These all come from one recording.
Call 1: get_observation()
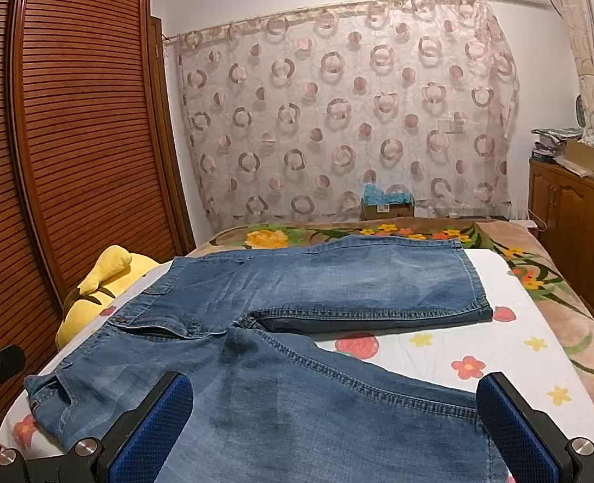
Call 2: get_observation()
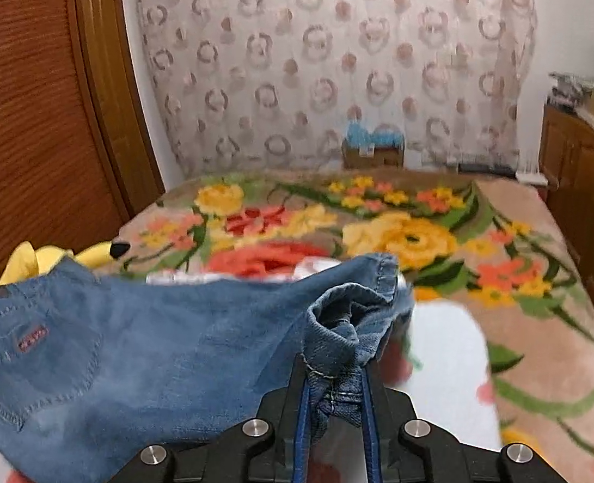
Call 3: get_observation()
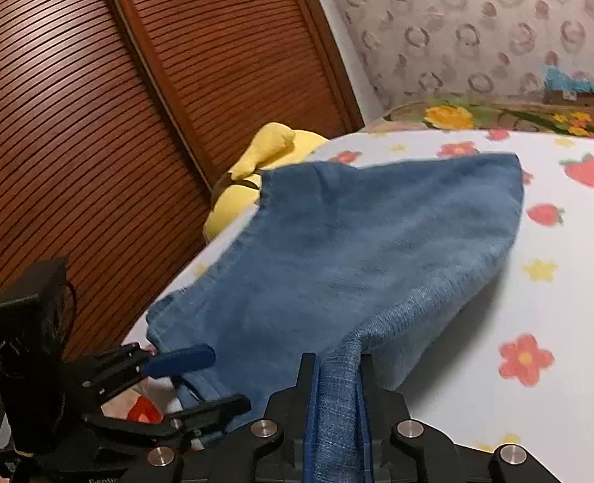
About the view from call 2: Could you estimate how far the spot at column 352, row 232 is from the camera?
Close to 92 centimetres.
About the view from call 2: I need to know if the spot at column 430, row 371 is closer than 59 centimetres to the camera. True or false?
true
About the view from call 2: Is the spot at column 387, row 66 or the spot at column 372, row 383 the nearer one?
The spot at column 372, row 383 is nearer the lens.
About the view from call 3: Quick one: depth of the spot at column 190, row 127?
The camera is 84 centimetres from the spot at column 190, row 127.
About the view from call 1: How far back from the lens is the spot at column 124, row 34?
Approximately 105 centimetres.
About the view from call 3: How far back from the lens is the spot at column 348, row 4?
Roughly 186 centimetres.
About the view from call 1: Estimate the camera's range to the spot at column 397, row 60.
The camera is 186 centimetres from the spot at column 397, row 60.
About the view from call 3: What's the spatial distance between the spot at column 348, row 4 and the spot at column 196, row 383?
The distance is about 238 centimetres.
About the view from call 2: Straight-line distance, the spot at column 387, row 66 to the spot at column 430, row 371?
I'd say 178 centimetres.
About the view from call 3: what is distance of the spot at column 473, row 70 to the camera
167 centimetres from the camera.
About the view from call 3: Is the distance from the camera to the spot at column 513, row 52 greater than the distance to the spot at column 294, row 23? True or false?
true
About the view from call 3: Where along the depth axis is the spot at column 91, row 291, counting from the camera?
It's 67 centimetres away.
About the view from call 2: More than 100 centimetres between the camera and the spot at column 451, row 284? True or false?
false
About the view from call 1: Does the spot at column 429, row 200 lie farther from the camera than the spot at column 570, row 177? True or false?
true
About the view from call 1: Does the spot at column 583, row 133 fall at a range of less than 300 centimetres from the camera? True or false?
true
